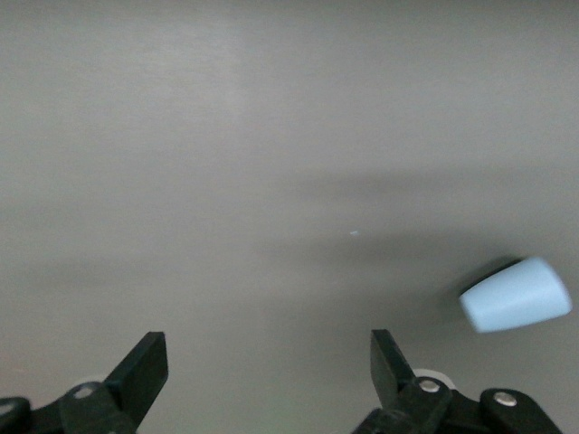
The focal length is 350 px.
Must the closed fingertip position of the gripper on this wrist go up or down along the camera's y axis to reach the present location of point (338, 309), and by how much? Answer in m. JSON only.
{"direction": "down", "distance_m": 0.067}

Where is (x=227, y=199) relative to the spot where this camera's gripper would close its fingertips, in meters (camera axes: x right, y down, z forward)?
(-0.075, -0.090, 0.296)

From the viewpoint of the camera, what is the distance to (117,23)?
0.399m

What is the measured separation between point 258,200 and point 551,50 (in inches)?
15.56

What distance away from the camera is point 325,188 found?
0.457 meters

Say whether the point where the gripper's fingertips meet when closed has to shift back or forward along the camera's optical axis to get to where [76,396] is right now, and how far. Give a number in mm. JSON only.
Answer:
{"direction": "back", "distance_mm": 60}

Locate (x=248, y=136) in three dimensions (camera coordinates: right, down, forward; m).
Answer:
(-0.055, -0.105, 0.437)

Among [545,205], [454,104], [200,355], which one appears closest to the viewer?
[454,104]

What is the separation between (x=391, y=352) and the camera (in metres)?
0.128

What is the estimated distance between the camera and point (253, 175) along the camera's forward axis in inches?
17.78

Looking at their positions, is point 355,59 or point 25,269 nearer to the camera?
point 355,59

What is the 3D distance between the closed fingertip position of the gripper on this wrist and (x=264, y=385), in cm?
43.1

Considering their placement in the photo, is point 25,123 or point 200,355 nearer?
point 25,123

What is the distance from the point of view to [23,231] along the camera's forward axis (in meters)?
0.471

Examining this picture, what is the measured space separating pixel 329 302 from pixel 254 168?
218 mm

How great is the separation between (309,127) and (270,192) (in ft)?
0.312

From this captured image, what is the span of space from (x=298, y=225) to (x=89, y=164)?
28.0 cm

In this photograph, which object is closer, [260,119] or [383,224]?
[260,119]

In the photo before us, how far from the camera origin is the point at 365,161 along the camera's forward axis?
1.468ft

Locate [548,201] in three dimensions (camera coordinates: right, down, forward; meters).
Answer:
(0.343, -0.026, 0.465)

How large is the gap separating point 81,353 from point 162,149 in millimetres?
341

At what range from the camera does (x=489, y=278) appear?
0.487m

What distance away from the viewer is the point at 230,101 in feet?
1.395

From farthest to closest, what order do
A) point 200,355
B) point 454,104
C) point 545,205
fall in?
1. point 200,355
2. point 545,205
3. point 454,104

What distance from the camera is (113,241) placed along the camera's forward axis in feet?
1.562

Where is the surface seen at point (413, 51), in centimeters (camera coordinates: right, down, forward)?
(14.3, -19.9, 41.1)

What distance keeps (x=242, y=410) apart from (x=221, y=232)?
30.4 cm
